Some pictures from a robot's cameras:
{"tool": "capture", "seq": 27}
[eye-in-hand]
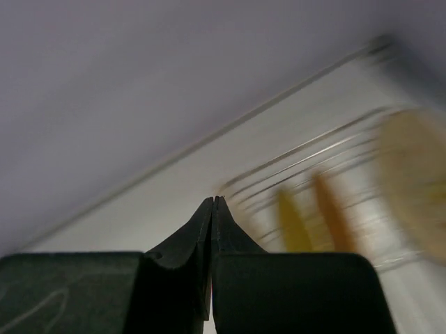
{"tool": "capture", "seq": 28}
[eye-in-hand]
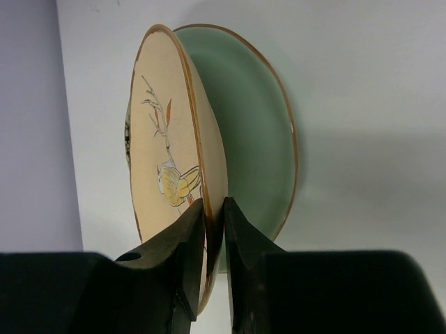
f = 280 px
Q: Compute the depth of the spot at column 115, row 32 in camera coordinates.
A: Approximately 12.4 in
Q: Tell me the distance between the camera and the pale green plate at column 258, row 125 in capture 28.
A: Approximately 7.4 in
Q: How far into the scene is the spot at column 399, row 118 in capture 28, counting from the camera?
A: Approximately 5.5 in
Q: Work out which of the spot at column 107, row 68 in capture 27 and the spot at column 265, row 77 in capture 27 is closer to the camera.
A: The spot at column 107, row 68 in capture 27
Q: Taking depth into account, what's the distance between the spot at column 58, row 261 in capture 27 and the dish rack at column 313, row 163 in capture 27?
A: Approximately 20.5 in
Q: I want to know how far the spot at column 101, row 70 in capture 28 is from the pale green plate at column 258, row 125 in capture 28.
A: Approximately 10.3 in
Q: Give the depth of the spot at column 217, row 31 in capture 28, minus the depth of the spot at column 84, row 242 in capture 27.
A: -19.6 in
